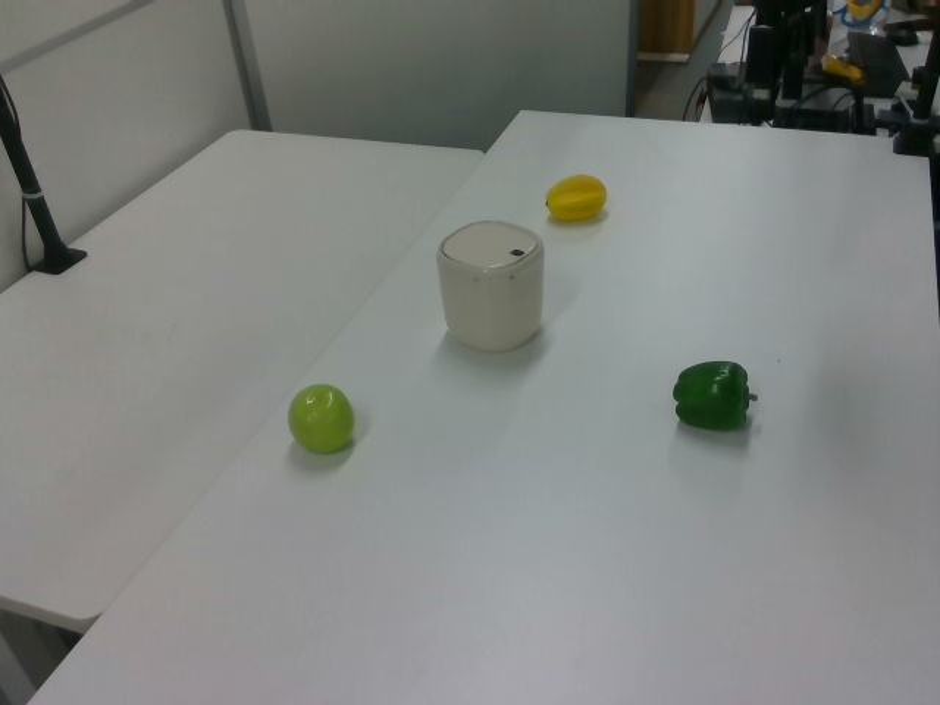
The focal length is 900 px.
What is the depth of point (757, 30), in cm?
94.3
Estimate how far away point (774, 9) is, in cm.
95.0
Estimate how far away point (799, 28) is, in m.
0.986
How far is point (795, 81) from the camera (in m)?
1.050
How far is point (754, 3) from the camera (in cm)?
96.8
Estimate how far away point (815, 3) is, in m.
0.949
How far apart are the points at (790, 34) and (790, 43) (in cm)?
0.9
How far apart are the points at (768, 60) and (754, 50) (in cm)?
1.9
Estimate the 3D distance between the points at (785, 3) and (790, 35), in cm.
3.8
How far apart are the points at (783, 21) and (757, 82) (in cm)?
6.9
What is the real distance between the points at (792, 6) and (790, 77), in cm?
12.1
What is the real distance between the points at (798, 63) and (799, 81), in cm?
2.0
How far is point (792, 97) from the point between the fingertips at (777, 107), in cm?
4.3
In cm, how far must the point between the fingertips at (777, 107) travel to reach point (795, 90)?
4.5
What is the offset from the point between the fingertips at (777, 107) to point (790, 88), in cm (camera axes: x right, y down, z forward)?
2.4, -2.9, 2.4
